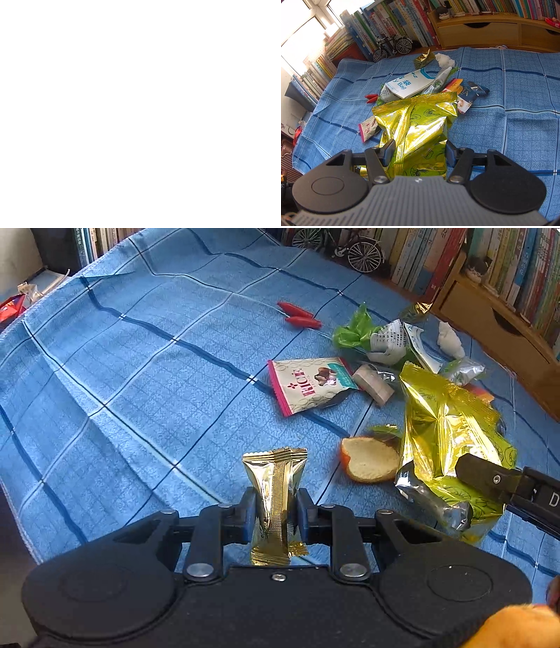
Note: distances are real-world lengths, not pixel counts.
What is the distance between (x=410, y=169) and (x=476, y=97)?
0.16 metres

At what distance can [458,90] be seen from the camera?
0.22 meters

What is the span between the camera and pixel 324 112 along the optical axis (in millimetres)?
454

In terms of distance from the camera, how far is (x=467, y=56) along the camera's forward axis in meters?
0.30

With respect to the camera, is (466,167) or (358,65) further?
(358,65)

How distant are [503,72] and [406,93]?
212mm

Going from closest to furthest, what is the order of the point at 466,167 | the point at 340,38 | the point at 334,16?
the point at 466,167, the point at 340,38, the point at 334,16

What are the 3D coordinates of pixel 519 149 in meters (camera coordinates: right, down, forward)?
(0.148, 0.056, 0.145)

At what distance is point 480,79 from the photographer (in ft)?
0.81

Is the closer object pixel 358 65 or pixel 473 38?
pixel 473 38

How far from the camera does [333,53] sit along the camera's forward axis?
532mm

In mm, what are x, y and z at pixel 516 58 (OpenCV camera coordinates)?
(235, -127, 233)

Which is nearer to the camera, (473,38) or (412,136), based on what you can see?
(412,136)

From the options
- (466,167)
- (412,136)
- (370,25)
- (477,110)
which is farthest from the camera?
(370,25)

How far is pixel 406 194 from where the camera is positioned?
4.7 centimetres

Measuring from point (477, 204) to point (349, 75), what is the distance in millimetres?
631

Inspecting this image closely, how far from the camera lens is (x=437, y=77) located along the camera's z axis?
25.0 centimetres

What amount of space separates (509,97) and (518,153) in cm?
10.4

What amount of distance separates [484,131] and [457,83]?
0.10m

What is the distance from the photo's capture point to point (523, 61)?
220mm

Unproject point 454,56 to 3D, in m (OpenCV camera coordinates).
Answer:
(0.094, -0.148, 0.321)

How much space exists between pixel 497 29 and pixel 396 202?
39.2 centimetres

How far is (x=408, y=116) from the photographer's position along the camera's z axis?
156mm
